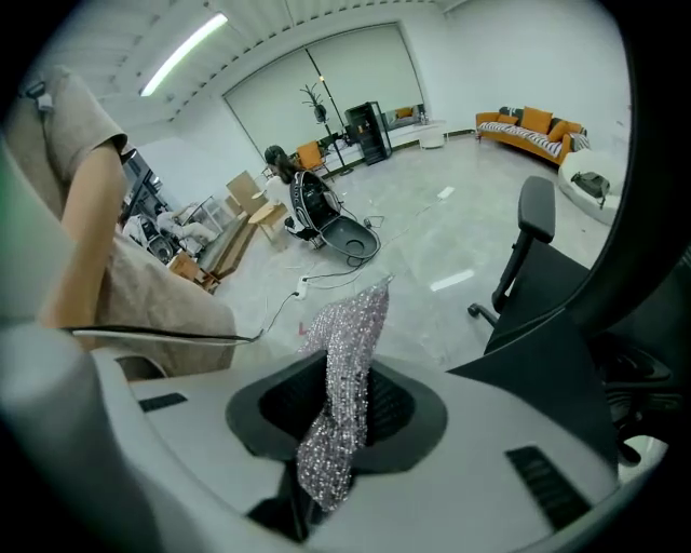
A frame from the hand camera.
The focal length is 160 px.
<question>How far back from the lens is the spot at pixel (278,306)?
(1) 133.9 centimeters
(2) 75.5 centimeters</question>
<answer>(1) 133.9 centimeters</answer>
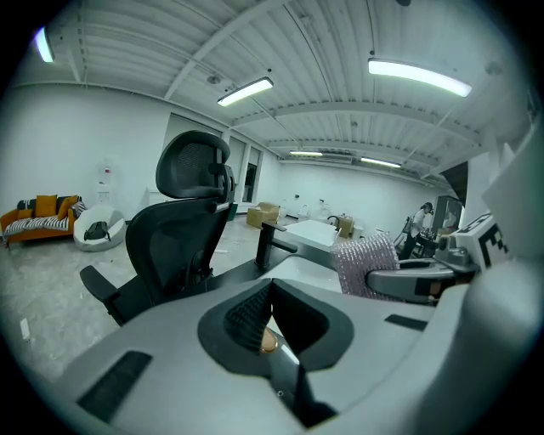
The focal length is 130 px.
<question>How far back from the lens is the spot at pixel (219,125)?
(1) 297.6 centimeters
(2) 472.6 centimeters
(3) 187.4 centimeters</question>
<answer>(1) 297.6 centimeters</answer>
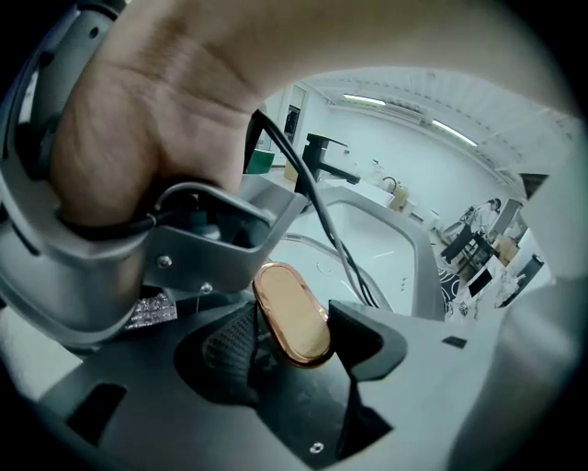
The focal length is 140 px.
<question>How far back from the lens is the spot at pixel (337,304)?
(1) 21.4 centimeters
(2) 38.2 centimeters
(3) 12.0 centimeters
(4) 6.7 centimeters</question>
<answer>(4) 6.7 centimeters</answer>
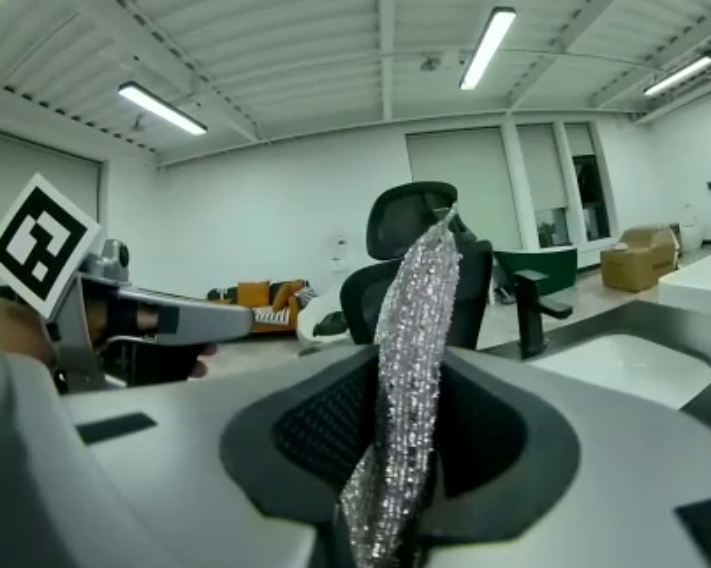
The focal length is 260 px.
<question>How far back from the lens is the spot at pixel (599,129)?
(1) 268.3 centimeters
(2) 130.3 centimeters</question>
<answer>(1) 268.3 centimeters</answer>
